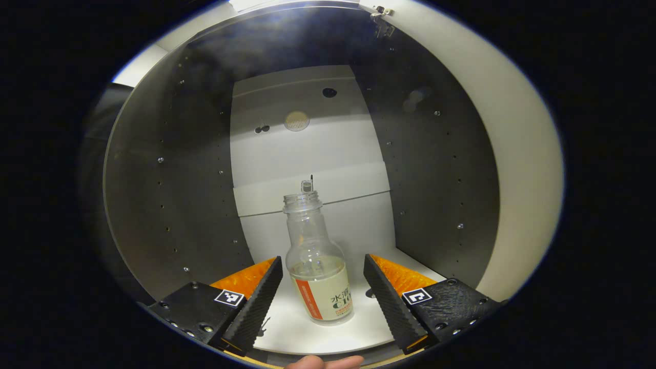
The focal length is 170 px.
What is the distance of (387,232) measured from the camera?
1.077 feet

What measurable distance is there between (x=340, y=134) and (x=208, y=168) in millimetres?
281

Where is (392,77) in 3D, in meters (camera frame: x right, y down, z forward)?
(0.112, -0.211, 0.204)

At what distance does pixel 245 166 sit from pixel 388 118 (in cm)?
31.4

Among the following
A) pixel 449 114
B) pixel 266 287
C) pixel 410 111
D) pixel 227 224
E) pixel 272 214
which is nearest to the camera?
pixel 266 287

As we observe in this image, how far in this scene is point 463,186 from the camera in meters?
0.135

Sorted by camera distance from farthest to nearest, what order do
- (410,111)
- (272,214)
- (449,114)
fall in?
(272,214) → (410,111) → (449,114)

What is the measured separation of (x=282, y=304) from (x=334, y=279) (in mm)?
150

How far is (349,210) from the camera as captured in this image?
1.068 feet

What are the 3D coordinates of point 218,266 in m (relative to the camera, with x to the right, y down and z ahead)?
(-0.177, 0.148, 0.193)

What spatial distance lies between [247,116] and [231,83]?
0.164 m

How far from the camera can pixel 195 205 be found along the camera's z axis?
188 millimetres

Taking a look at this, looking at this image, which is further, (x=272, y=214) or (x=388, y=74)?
(x=272, y=214)

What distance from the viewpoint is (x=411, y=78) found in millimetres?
160

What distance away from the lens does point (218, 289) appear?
0.066 m

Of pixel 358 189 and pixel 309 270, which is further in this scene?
pixel 358 189

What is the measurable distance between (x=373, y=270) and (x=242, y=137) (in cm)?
38.5

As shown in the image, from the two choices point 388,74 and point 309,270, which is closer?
point 309,270

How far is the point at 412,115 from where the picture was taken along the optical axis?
0.646ft

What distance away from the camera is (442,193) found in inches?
6.89

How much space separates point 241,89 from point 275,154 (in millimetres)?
275

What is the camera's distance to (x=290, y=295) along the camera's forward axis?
221 mm

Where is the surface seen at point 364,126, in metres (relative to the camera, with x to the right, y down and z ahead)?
(0.085, -0.157, 0.345)
